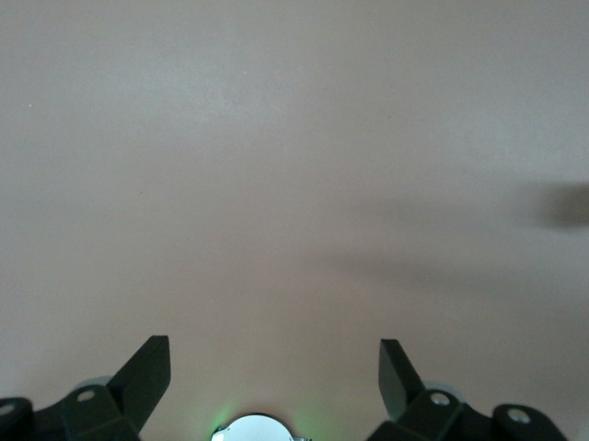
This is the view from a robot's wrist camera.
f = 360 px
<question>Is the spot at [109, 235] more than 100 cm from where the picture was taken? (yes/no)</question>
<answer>No.</answer>
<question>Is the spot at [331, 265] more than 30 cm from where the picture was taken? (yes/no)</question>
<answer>Yes.</answer>
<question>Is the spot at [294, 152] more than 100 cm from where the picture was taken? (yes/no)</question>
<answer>No.</answer>
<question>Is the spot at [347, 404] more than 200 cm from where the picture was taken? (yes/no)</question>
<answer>No.</answer>
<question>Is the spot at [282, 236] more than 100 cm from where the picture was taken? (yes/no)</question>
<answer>No.</answer>
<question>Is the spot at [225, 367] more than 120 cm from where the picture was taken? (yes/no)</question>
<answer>No.</answer>
